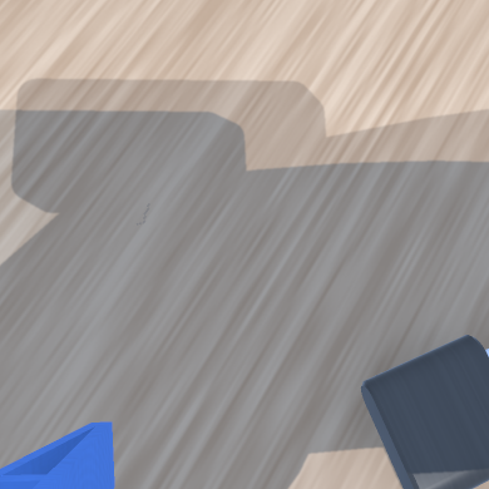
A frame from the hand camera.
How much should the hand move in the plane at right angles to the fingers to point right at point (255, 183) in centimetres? Move 2.3 centimetres to the left and 5.2 centimetres up.
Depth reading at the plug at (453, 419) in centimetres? Estimated at 15.6 centimetres.
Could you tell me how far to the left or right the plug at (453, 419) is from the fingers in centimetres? 2.7 centimetres to the right, roughly.
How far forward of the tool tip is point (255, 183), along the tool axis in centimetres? Still 7.0 centimetres.
